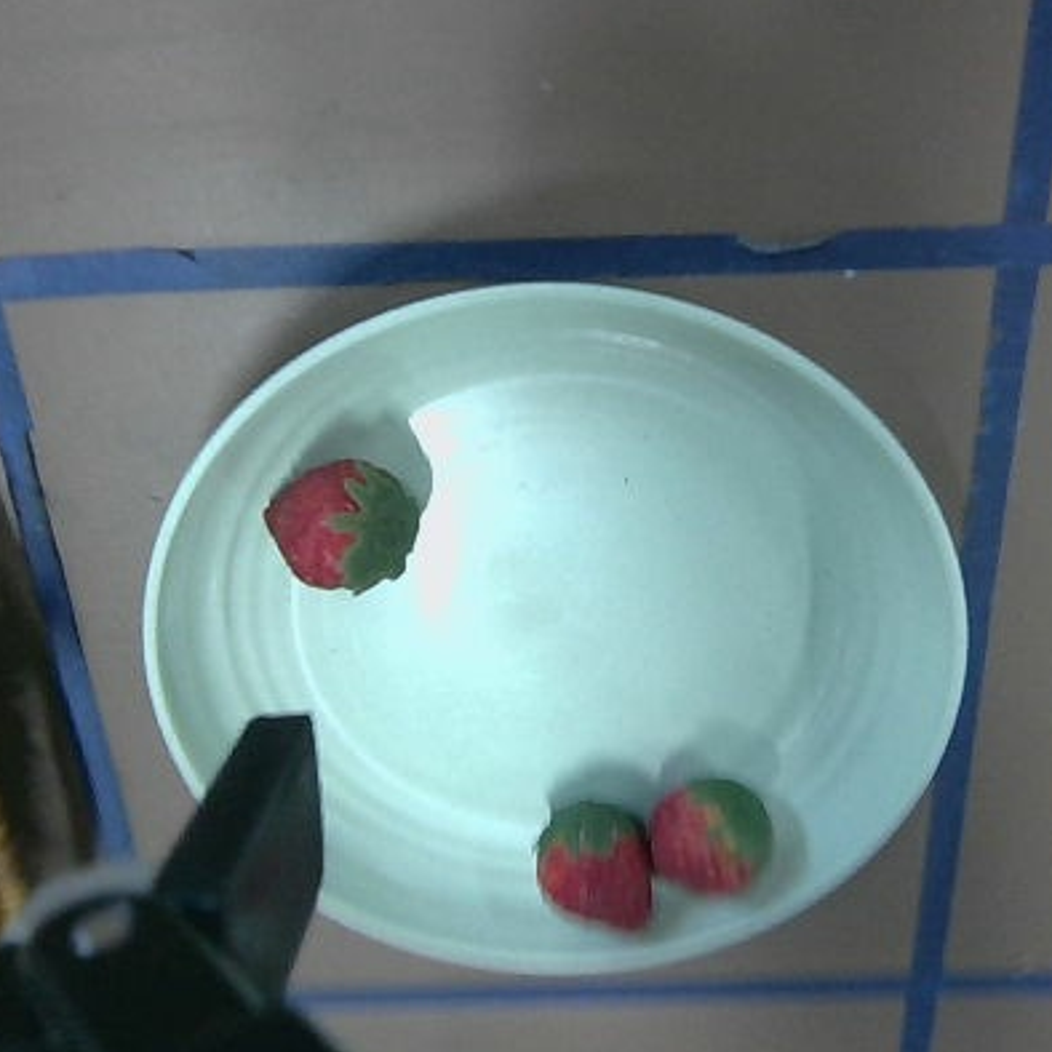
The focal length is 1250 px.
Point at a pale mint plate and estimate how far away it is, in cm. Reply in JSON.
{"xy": [682, 570], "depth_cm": 31.3}
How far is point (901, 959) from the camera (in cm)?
38.2
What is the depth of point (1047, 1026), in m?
0.394
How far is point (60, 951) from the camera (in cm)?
9.5
